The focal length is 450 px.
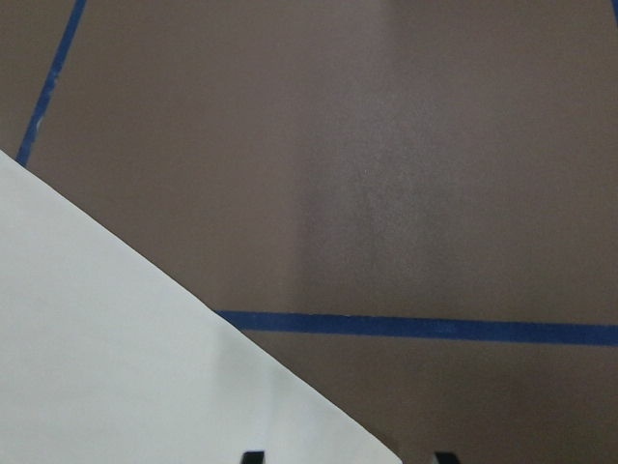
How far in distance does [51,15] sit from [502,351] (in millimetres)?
411

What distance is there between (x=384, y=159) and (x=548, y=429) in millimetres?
162

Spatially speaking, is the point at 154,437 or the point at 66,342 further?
the point at 66,342

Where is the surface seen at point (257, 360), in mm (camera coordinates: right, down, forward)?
(-28, 68, 234)

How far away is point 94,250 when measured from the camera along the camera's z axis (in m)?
0.27

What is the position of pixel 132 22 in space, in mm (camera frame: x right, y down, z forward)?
(-137, -161, 345)

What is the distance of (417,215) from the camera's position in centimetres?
25.3

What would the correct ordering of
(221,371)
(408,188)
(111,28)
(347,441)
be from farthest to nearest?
(111,28), (408,188), (221,371), (347,441)

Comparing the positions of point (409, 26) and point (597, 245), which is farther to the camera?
point (409, 26)

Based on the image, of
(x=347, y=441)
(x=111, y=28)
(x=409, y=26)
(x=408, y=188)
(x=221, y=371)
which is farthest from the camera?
(x=111, y=28)

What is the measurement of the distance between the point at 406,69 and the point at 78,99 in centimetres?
23.2

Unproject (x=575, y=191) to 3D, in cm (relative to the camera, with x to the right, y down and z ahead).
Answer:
(14.6, -2.1, 24.5)

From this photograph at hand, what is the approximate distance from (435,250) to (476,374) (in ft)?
0.22

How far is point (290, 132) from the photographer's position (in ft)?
0.94

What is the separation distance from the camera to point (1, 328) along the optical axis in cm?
26.2

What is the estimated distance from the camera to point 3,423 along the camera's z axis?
24.0 cm

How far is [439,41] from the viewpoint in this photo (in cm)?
29.6

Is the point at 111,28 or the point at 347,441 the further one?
the point at 111,28

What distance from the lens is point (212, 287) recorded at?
0.25 metres

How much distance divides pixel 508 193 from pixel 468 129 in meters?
0.05

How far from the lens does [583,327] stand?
219mm

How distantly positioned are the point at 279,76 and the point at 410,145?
0.10m

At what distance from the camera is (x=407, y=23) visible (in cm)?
30.6
